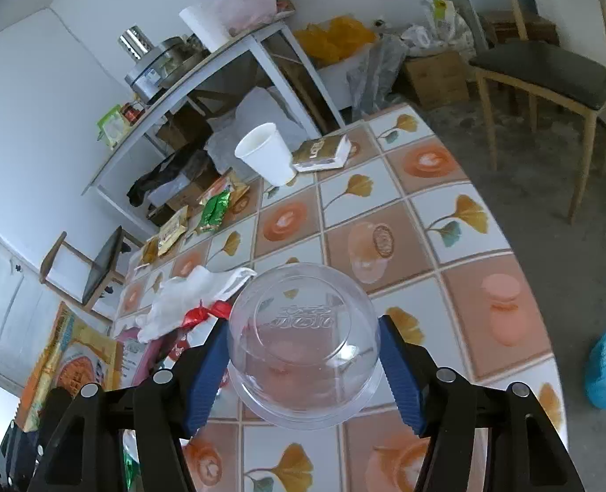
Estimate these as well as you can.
**distance from camera to the white paper cup located at (267, 151) in centimetres?**
36.2 cm.

**Find the distance between the point located at (185, 297) and the camera. (Unit: centimetres)**
29.5 cm.

**What's the range from the camera to the point at (385, 76) in centimetres?**
98.9 cm.

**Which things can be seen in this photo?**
A patterned table, a clear plastic container, a white cup, snack packets, a white cloth-like item, chairs, a second table, plastic bags, cardboard boxes and a gripper are in view.

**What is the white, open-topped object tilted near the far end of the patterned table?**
A disposable cup

**What's the depth to the small box located at (322, 151) in centimetres?**
36.3 cm.

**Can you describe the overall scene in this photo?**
A gripper with two blue-padded fingers holds a clear, round plastic item over a table with a tiled pattern of leaves and cups. Various packets, a cup and a white cloth-like item lie on the table. Behind it are chairs, another table with things on it, and assorted bags and boxes.

